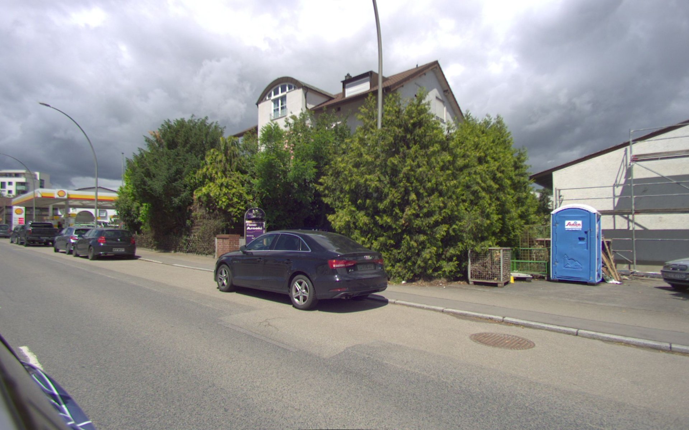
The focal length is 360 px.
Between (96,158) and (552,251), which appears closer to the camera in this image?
(552,251)

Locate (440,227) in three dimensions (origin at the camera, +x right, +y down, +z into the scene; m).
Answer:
(2.70, 0.35, 9.58)

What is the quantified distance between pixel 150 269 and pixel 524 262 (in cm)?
1281

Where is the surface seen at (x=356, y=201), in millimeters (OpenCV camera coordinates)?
(496, -339, 10320)

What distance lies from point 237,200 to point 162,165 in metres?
4.39

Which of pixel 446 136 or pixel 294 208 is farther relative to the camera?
pixel 294 208

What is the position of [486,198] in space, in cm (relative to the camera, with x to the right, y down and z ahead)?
(448, -45, 1088)

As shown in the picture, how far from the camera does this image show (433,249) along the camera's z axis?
9396 mm

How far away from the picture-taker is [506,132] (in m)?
16.3

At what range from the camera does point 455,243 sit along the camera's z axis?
9.71m

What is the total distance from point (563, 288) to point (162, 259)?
1573 cm

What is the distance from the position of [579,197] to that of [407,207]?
34.9 ft

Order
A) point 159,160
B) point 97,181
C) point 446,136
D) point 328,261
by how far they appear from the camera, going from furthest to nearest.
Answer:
point 97,181 > point 159,160 > point 446,136 > point 328,261

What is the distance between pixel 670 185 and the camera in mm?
13504

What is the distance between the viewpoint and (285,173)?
17.3 meters

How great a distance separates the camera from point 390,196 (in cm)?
891

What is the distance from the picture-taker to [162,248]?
19.7 meters

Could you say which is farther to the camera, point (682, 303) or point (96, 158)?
point (96, 158)

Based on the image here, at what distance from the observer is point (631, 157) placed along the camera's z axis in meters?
13.5

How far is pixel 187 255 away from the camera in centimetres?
1777

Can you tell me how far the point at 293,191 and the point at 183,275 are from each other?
726 cm

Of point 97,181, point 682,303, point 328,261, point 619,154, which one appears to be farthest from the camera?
point 97,181

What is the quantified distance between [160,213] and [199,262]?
6.56m
